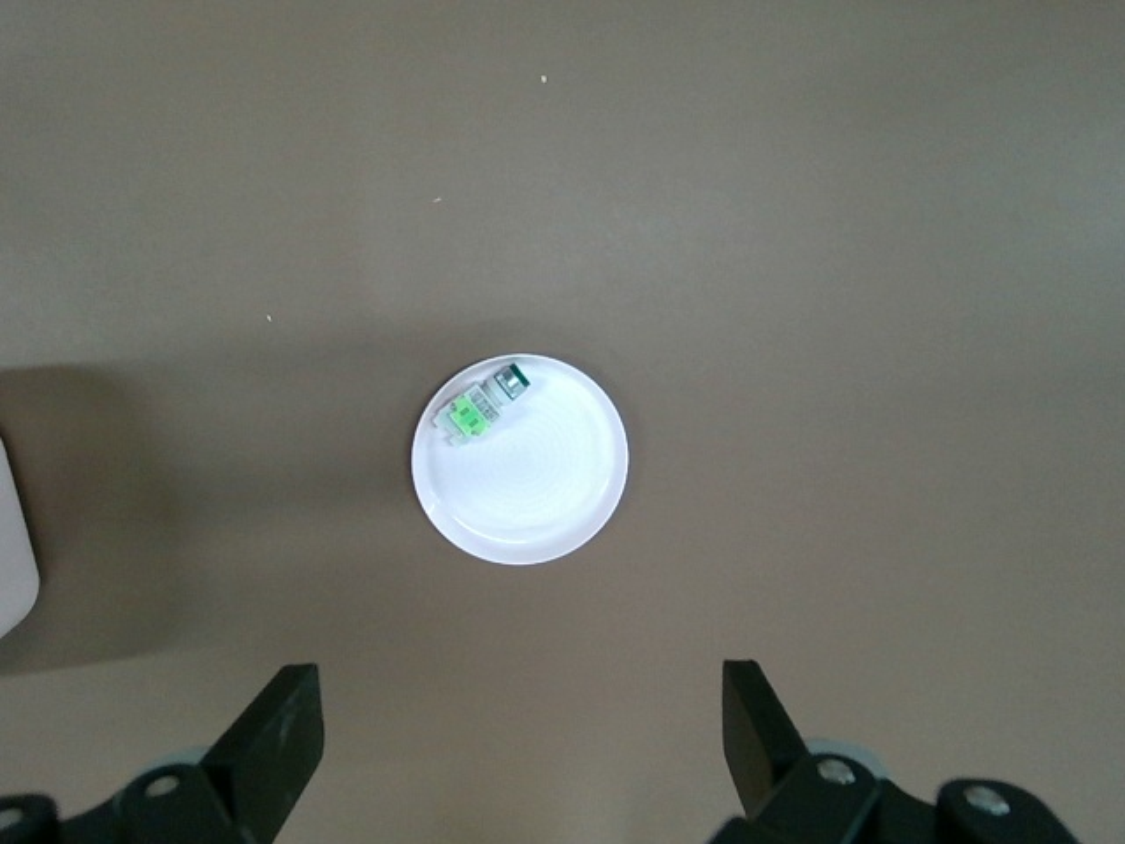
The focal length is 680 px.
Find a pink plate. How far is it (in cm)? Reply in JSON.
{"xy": [563, 510], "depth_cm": 60.6}
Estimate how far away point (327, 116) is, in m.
0.530
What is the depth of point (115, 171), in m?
0.521
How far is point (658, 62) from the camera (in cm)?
54.9
